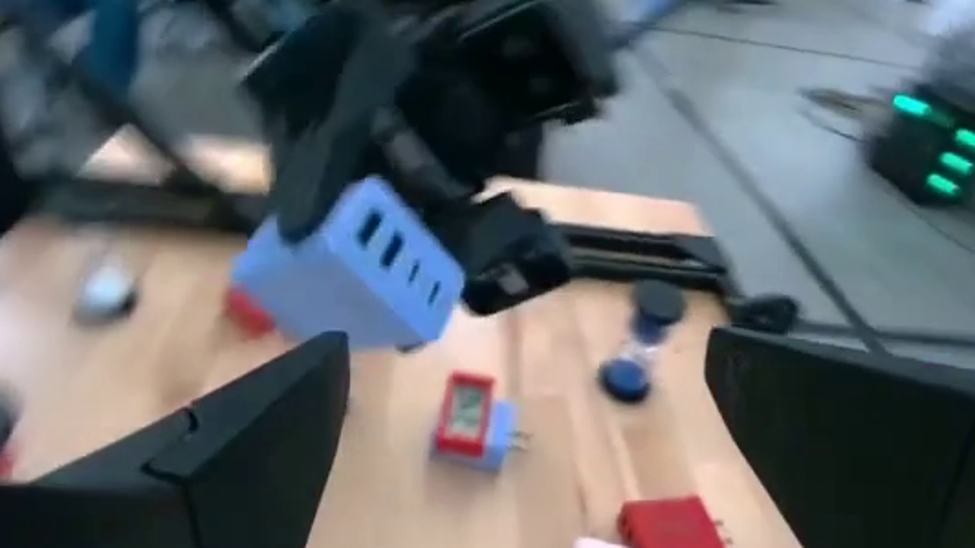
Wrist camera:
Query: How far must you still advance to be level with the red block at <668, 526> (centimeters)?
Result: 20 cm
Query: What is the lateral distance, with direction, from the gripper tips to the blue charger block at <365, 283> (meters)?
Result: Left by 0.04 m
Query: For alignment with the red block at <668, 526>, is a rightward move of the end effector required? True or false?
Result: True
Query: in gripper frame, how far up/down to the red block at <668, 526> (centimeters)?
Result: Down by 24 cm
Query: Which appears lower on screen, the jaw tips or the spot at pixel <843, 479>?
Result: The spot at pixel <843, 479>
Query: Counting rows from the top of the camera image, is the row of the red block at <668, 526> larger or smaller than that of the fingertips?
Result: Larger
